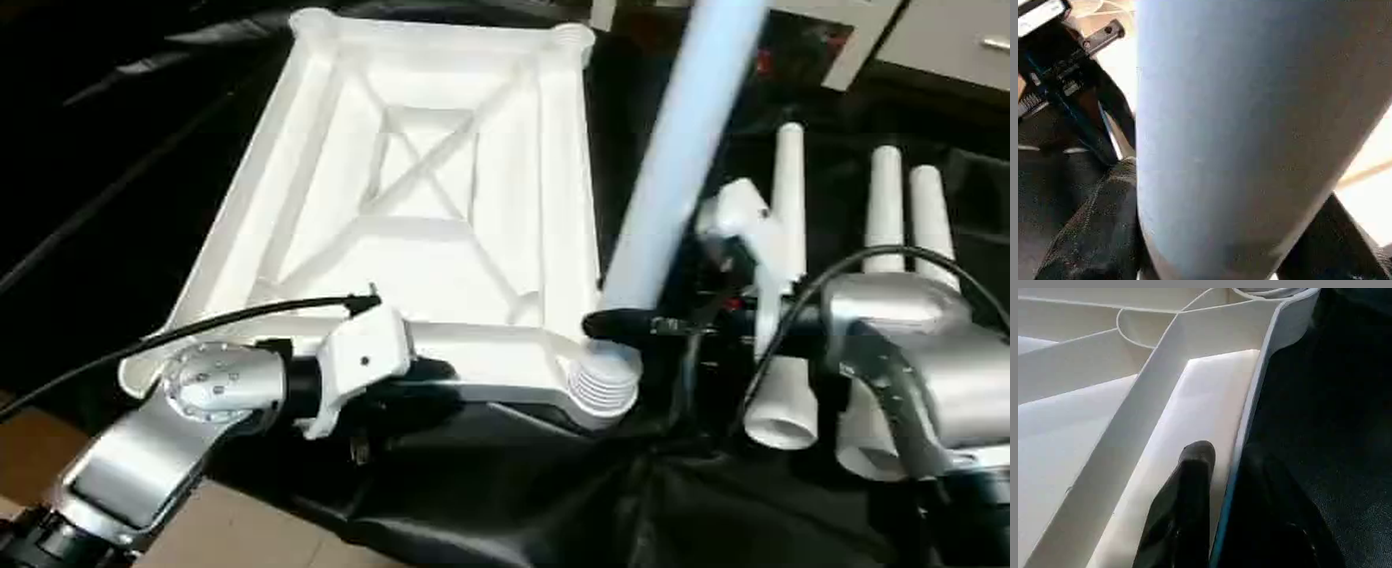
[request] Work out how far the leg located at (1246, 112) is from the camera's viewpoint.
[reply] 4.6 centimeters.
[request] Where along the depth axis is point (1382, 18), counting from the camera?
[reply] 3.8 centimeters.
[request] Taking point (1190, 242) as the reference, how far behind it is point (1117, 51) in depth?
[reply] 30.0 centimeters.
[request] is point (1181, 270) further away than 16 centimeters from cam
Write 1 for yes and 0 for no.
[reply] 0
